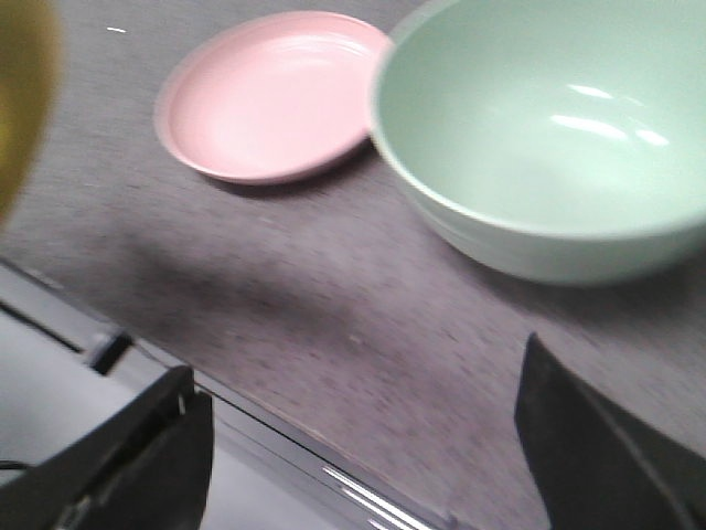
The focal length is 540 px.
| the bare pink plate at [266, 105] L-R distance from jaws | Left by 7.5 cm |
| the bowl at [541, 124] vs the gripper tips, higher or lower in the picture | Higher |
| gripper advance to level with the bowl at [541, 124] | 27.0 cm |
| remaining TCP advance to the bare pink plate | 36.6 cm |
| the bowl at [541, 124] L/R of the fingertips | Right |
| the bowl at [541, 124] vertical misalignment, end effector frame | Up by 2.3 cm |
